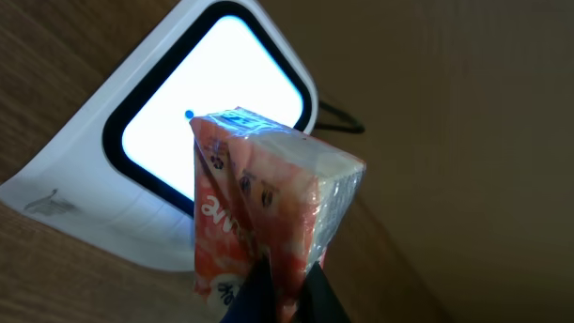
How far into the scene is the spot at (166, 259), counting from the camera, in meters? 0.144 m
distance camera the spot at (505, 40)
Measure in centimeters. 17.2 cm
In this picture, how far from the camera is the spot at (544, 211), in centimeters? 27.2 cm
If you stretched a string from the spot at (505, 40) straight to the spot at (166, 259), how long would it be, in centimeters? 21.7 cm
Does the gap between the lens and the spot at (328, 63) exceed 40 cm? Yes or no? no
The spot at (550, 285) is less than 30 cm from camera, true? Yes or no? no
